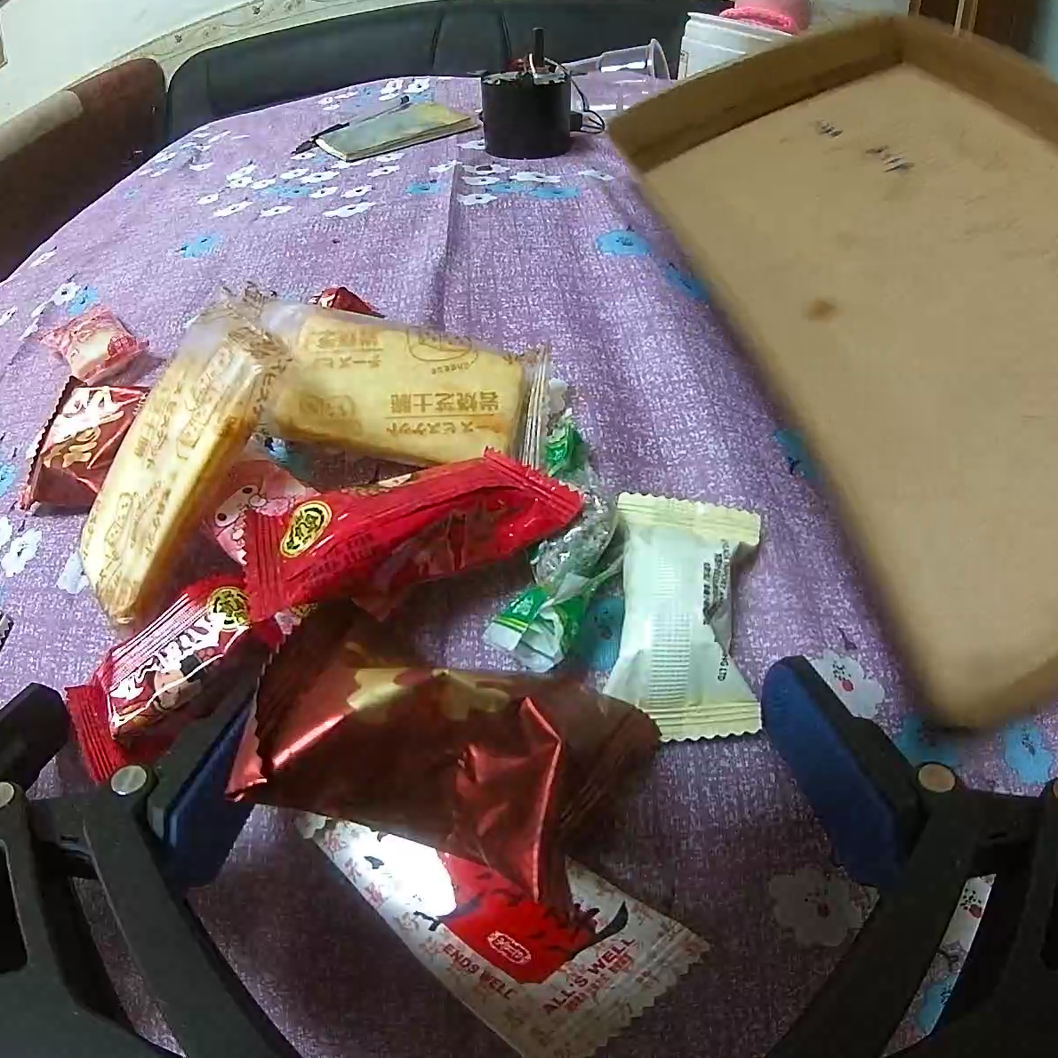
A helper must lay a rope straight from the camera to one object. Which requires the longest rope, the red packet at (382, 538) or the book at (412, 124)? The book.
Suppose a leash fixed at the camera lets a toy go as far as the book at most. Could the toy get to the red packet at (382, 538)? Yes.
